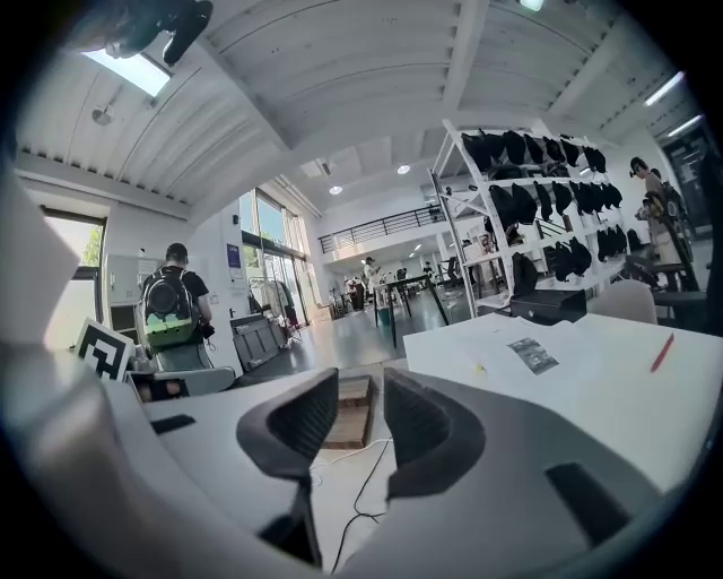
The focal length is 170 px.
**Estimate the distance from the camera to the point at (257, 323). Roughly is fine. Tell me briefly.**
249 cm, roughly.

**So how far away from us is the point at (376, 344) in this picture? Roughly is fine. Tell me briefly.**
206 cm, roughly.

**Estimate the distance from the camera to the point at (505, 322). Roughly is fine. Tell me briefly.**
50 cm or so.

